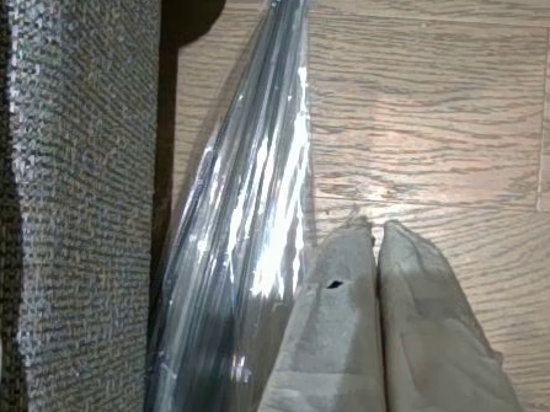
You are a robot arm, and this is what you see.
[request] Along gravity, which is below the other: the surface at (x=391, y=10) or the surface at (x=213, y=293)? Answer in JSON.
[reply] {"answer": "surface at (x=391, y=10)"}
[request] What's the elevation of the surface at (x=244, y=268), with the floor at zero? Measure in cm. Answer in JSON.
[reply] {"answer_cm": 5.8}
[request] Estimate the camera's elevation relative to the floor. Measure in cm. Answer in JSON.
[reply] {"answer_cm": 58.3}
